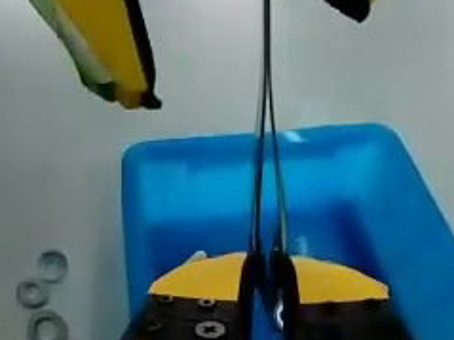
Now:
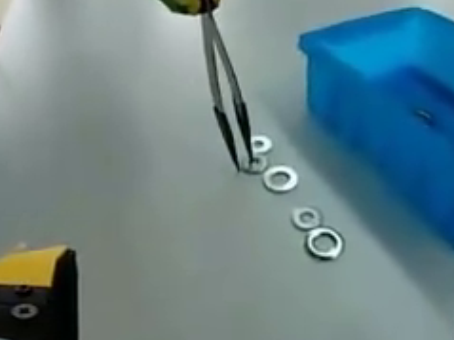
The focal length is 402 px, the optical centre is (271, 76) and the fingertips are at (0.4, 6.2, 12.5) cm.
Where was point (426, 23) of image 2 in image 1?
[382, 152]
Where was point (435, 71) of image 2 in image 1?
[375, 226]
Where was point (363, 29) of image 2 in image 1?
[264, 151]
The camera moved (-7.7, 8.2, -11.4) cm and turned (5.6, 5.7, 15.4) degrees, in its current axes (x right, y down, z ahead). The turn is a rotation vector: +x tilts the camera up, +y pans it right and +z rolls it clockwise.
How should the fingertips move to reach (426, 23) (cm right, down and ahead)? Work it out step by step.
Same point in image 1: (382, 152)
Lens distortion: large, but it has little effect on this depth
Without the rotation = (382, 152) rotated by (-5.6, -5.7, -15.4) degrees = (363, 164)
Parallax in y = 164 − 23 = 141 px
Pixels from centre = 164 − 76 = 88 px
Depth = (focal length × move down − pixels from centre × move ahead) ÷ parallax = (402 × 8.2 − 88 × (-11.4)) ÷ 141 = (3296.4 − (-1003.2)) ÷ 141 = 4299.6 ÷ 141 = 30.5 cm
Right of the camera ≈ 12.5 cm
Down from the camera ≈ -4.3 cm
From the fingertips = (right, down, depth) − fingertips = (12.5, -4.3, 30.5) − (0.4, 6.2, 12.5) = (12.1, -10.5, 18.0) cm
Is that point where the fingertips would close? no
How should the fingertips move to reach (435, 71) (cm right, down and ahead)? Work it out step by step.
Same point in image 1: (375, 226)
Lens distortion: large, but it has little effect on this depth
Without the rotation = (375, 226) rotated by (-5.6, -5.7, -15.4) degrees = (378, 239)
Parallax in y = 239 − 71 = 168 px
Pixels from centre = 239 − 76 = 163 px
Depth = (focal length × move down − pixels from centre × move ahead) ÷ parallax = (402 × 8.2 − 163 × (-11.4)) ÷ 168 = (3296.4 − (-1858.2)) ÷ 168 = 5154.6 ÷ 168 = 30.7 cm
Right of the camera ≈ 13.3 cm
Down from the camera ≈ -0.4 cm
From the fingertips = (right, down, depth) − fingertips = (13.3, -0.4, 30.7) − (0.4, 6.2, 12.5) = (12.9, -6.6, 18.2) cm
Is that point where the fingertips would close? no
